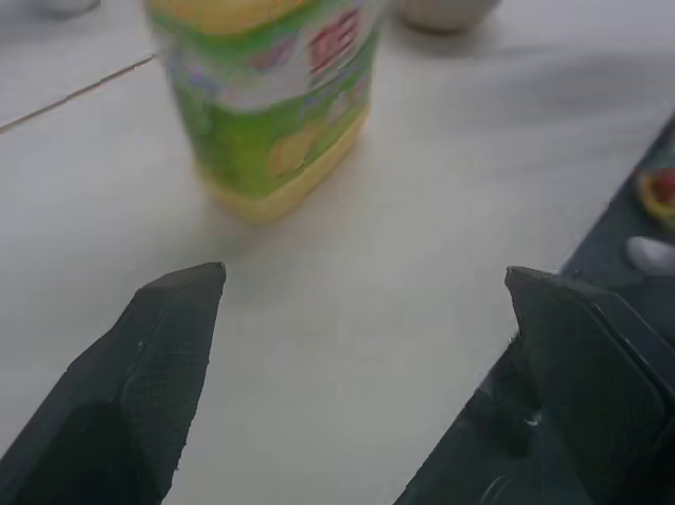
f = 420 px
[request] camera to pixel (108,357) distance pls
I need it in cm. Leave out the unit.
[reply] 6.0
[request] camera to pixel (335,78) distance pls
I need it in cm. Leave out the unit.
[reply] 20.2
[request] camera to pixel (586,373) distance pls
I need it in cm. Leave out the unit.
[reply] 7.0
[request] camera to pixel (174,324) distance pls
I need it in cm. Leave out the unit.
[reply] 7.0
